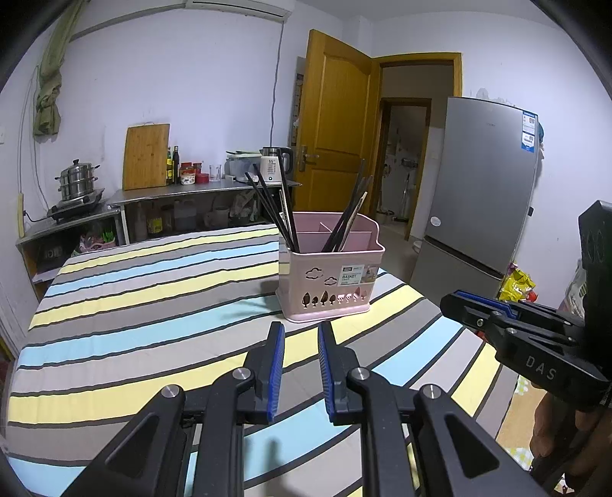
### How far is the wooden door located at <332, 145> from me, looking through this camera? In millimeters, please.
1598

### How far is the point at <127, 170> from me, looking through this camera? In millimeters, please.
1119

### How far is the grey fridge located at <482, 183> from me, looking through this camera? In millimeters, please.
774

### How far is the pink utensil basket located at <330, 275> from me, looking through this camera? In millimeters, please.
323

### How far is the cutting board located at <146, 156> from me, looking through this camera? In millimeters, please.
1149

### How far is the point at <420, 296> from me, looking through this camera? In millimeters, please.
418

